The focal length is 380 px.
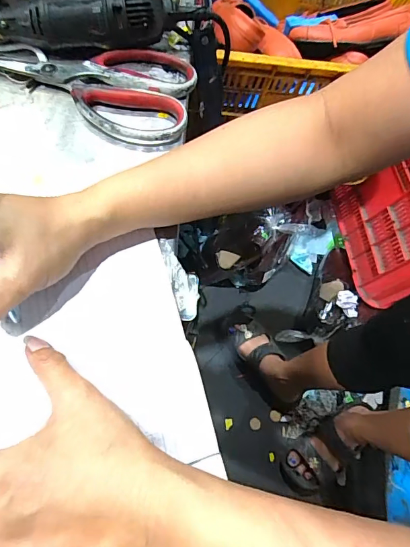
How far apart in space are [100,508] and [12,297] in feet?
0.356

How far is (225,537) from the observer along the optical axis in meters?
0.175

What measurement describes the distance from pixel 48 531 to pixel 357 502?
3.159ft

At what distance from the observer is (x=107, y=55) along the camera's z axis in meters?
0.331

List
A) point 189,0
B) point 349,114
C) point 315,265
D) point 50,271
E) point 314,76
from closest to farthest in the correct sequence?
point 50,271 → point 349,114 → point 189,0 → point 314,76 → point 315,265

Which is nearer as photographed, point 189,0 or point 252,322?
point 189,0

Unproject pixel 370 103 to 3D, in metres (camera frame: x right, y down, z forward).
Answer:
(0.103, -0.106, 0.232)

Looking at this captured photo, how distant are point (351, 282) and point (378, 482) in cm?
46.7

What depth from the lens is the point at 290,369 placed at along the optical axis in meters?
0.866

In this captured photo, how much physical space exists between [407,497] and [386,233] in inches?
23.84

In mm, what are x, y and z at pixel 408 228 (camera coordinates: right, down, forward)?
(472, -110, 910)

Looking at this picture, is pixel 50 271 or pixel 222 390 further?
pixel 222 390

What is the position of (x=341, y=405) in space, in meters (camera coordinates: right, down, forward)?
(0.333, 0.318, 1.004)

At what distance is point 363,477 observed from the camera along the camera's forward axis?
0.951 meters

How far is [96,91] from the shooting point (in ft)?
1.024

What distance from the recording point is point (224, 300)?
1.085m

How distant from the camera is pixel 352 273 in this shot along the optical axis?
1.071 m

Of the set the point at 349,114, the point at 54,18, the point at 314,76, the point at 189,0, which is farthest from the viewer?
the point at 314,76

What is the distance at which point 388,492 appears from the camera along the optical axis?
965mm

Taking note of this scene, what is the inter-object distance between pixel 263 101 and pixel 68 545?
63.2 cm

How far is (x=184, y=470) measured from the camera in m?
0.190

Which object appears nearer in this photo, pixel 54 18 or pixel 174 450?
pixel 174 450

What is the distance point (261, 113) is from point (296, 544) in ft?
0.797
